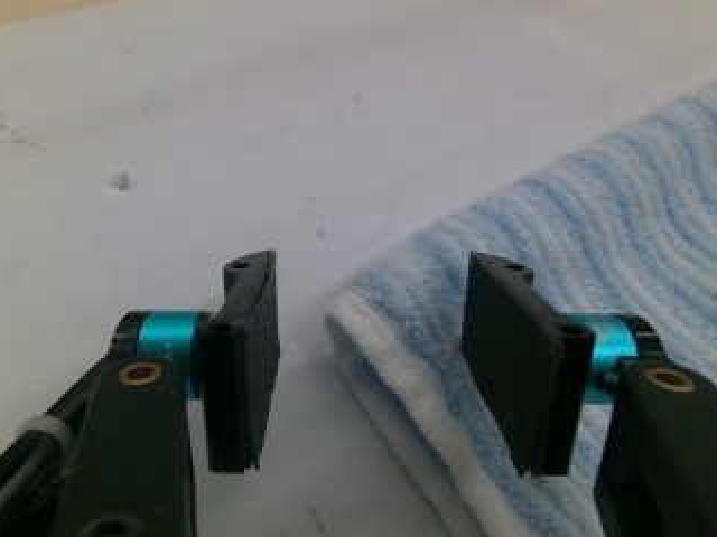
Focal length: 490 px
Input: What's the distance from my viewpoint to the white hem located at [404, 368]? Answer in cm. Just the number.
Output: 9.3
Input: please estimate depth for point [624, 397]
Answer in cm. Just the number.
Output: 7.0
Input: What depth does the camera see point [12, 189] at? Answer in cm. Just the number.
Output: 12.7
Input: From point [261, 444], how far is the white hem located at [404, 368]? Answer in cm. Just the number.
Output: 3.1
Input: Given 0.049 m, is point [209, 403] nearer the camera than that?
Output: no
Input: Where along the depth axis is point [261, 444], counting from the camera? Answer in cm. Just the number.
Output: 9.1
